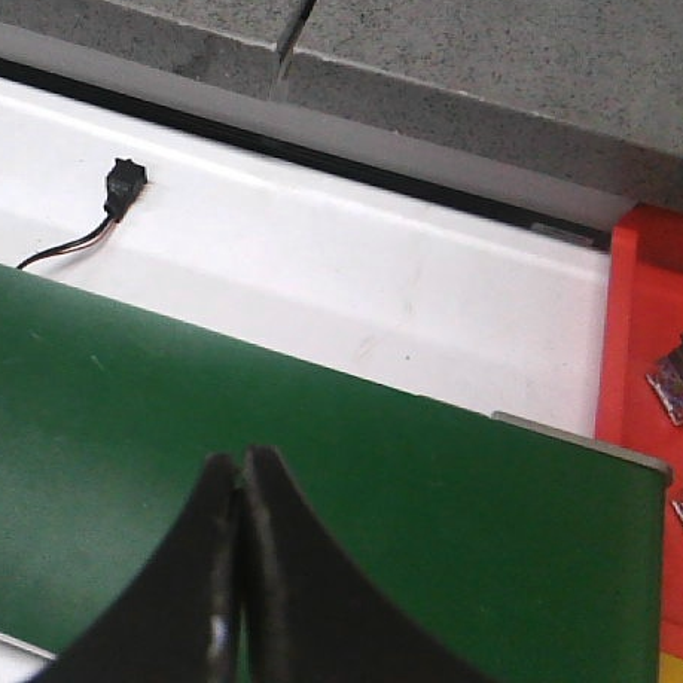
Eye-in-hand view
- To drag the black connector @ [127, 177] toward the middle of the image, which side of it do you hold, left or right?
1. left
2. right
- 2
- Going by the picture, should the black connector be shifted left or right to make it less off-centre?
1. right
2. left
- 1
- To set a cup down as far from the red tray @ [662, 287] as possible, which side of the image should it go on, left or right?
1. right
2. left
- 2
